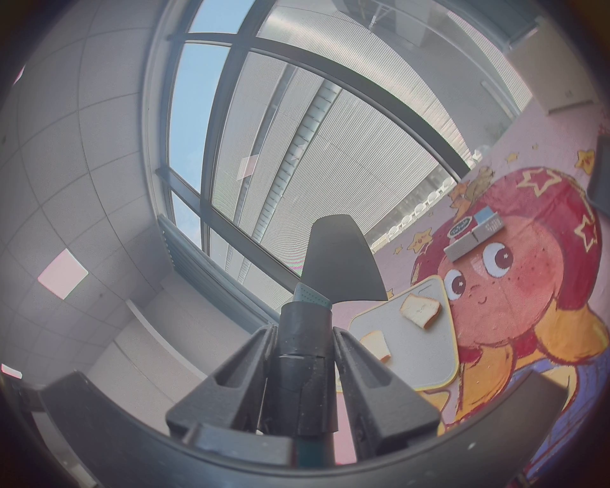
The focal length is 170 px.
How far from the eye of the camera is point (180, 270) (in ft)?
9.307

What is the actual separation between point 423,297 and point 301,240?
115.2cm

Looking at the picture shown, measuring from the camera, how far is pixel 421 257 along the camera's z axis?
1.094 feet

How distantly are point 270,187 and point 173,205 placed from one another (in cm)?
185.6

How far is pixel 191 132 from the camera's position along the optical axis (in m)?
1.152

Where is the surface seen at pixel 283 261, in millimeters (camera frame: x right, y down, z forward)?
(-218, 164, 1633)

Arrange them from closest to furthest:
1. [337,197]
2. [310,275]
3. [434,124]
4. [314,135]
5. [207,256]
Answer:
[310,275] < [434,124] < [314,135] < [337,197] < [207,256]

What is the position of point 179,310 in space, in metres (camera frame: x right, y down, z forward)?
(-2.572, 1.346, 2.771)

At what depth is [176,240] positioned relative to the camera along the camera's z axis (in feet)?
6.471

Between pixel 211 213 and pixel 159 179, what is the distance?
1060mm

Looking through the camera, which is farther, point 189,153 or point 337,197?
point 189,153

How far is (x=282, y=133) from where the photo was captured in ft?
2.985

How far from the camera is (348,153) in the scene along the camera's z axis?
2.715ft

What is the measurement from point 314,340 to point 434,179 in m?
1.001

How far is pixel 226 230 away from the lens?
1549mm

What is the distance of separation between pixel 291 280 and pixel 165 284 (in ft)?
10.499

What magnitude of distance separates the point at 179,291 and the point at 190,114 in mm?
3321

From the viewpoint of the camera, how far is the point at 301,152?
3.083 feet

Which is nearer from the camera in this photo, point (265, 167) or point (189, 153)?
point (265, 167)

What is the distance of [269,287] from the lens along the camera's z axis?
2016 millimetres

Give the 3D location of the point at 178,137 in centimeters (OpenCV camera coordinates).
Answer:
(-130.6, -110.9, 125.6)

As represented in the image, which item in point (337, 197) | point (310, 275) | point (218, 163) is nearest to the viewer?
point (310, 275)
